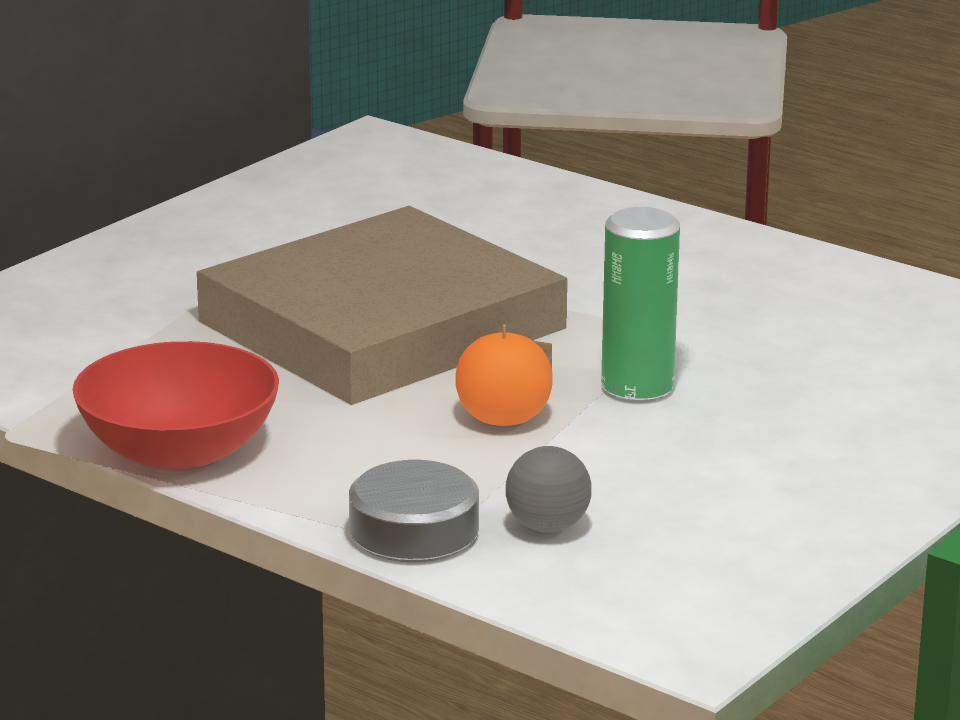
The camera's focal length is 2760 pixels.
(1) How much distance lies between the can seen at x=414, y=510 and the bowl seen at x=176, y=401, point to point? Answer in a sentence.
Solution: As the crow flies, the can seen at x=414, y=510 to the bowl seen at x=176, y=401 is 0.27 meters.
(2) distance camera the can seen at x=414, y=510
Answer in a sentence.
Solution: The estimated depth of the can seen at x=414, y=510 from the camera is 1.77 meters.
(3) depth from camera for the bowl seen at x=176, y=401
Answer in a sentence.
Solution: From where the picture was taken, the bowl seen at x=176, y=401 is about 1.96 meters away.
(4) How far does the ball seen at x=548, y=489 lie from the point of view of this shot? Answer in a sentence.
Solution: Along the camera's viewing axis, the ball seen at x=548, y=489 is 1.78 meters out.
(5) how far is point x=188, y=465 from the ball seen at x=548, y=489 in real life
Answer in a sentence.
Solution: The vector from the ball seen at x=548, y=489 to point x=188, y=465 has a length of 0.26 meters.
(6) I wonder if point x=639, y=237 is further away from the camera than point x=682, y=718.
Solution: Yep
